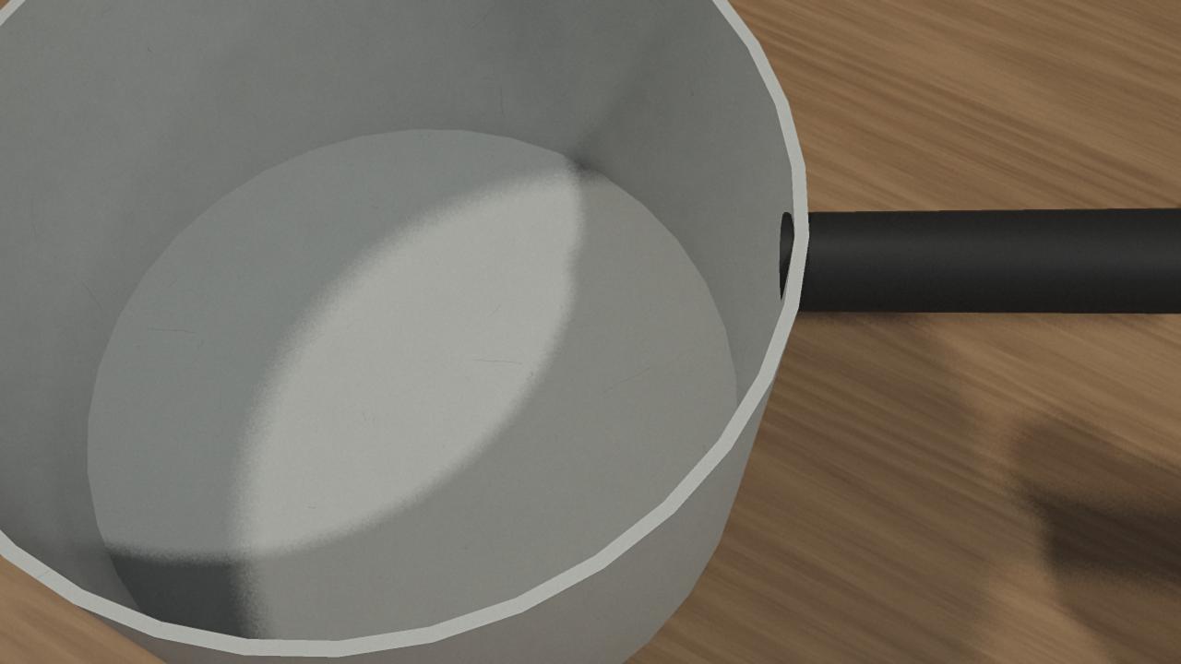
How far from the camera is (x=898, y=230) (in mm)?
285

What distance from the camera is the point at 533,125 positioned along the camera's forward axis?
0.423m

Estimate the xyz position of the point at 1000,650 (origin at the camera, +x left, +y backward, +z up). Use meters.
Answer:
(-0.110, -0.364, -0.085)

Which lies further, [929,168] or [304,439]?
[929,168]

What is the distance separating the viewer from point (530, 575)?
37.0 cm

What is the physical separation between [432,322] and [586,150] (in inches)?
2.83

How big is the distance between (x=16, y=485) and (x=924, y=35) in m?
0.312

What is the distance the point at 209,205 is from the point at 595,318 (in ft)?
0.415

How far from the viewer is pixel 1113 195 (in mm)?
426

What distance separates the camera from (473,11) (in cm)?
38.2

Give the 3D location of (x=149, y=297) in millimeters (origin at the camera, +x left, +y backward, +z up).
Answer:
(133, -410, 10)

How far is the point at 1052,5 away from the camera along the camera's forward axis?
45.9cm

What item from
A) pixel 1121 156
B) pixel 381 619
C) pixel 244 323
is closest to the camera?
pixel 381 619

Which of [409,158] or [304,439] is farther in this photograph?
[409,158]

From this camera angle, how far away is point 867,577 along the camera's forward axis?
37.3 cm

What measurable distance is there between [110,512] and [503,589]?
0.113 m

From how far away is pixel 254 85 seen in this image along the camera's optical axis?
0.396 metres

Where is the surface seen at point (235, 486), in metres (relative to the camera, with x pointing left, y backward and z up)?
(0.100, -0.383, -0.044)

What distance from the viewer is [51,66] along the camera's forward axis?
337 millimetres

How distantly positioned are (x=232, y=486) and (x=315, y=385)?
0.037m

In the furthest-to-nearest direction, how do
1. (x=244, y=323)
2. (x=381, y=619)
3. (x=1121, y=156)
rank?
1. (x=1121, y=156)
2. (x=244, y=323)
3. (x=381, y=619)

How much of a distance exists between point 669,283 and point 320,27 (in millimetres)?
126

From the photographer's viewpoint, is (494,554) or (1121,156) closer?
(494,554)
